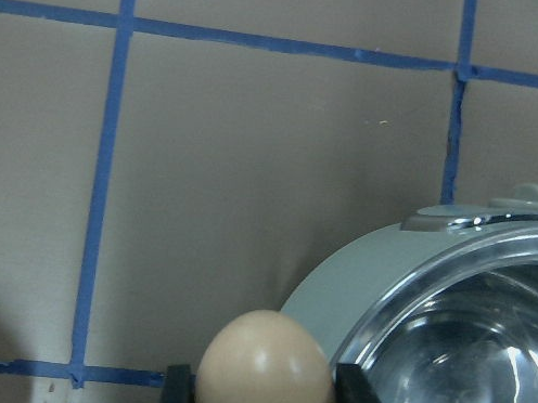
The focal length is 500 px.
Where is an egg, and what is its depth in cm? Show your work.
Pixel: (265, 381)
Endpoints: (195, 392), (334, 392)
Size in the image = 334 - 195 = 139 px
Real size: about 4.1 cm
Distance from the camera = focal length * real size / size in the image = 500 * 4.1 / 139 = 14.7 cm
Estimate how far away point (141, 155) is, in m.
0.34
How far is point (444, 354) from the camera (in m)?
0.31
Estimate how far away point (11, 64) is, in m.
0.34
